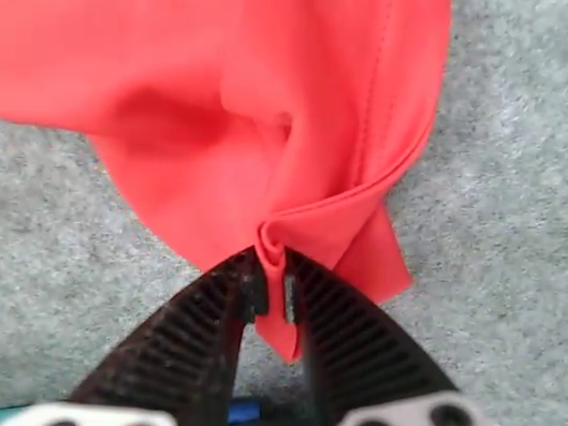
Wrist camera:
- depth of the point at (193, 137)
Roughly is fine.
- Approximately 15 cm
- Quick one: depth of the point at (346, 306)? Roughly is fine.
- Approximately 10 cm
- What is the depth separation between the point at (202, 290) and the point at (75, 321), the farther of the two? Roughly is fine.
- Approximately 9 cm
- depth of the point at (374, 1)
Roughly is fine.
- Approximately 12 cm
- distance from the point at (75, 321) to the point at (156, 158)? Roughly is fine.
- Approximately 9 cm
- Compare the point at (156, 158) with the point at (478, 425): which one is closer to the camera?
- The point at (478, 425)
